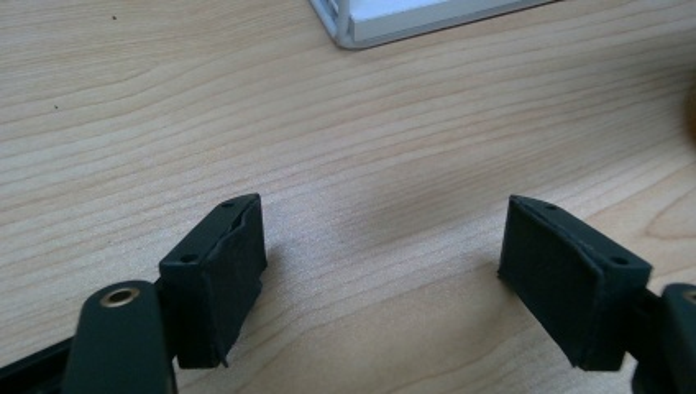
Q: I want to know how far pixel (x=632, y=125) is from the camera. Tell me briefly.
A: Roughly 133mm from the viewpoint.
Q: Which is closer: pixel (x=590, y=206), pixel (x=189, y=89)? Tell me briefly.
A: Pixel (x=590, y=206).
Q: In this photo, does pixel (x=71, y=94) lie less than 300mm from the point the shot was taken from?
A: Yes
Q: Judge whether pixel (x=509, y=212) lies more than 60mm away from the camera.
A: Yes
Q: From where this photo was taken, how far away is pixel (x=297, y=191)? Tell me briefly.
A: 119mm, roughly.
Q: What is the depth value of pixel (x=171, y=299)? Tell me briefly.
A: Roughly 64mm from the viewpoint.
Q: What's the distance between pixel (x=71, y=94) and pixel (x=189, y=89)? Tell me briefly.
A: Estimated: 47mm.
